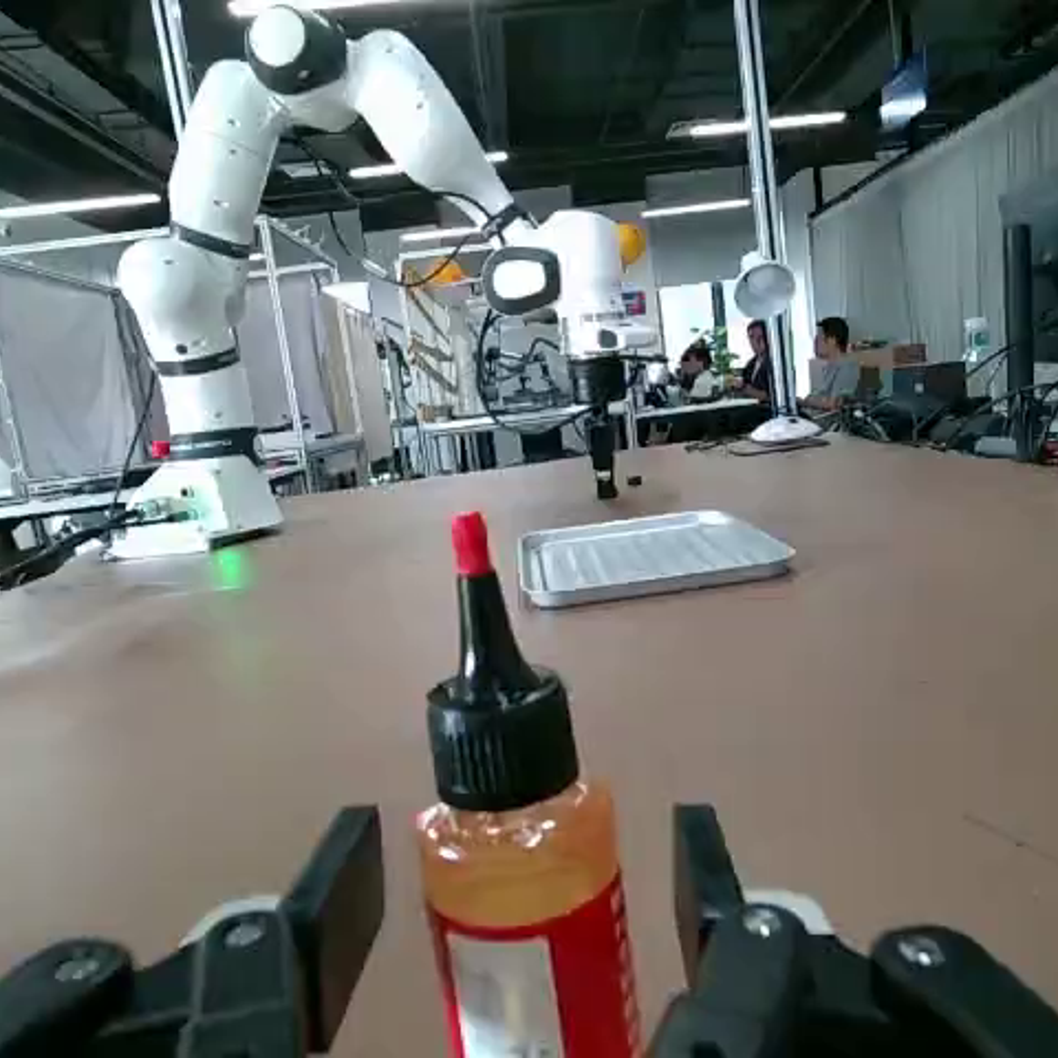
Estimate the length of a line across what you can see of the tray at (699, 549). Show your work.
Real size ≈ 20.2 cm
Edge pixels: (521, 573), (775, 539)
Size in pixels = √((775 − 521)² + (573 − 539)²) = 256 px
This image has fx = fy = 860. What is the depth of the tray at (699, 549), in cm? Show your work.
Distance from the camera = focal length × real size ÷ size in pixels = 860 × 20.2 ÷ 256 = 67.9 cm
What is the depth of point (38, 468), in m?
3.56
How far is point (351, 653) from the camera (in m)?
0.54
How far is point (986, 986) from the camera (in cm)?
9.1
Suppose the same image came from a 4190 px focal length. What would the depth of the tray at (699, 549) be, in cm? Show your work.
Distance from the camera = focal length × real size ÷ size in pixels = 4190 × 20.2 ÷ 256 = 330.6 cm
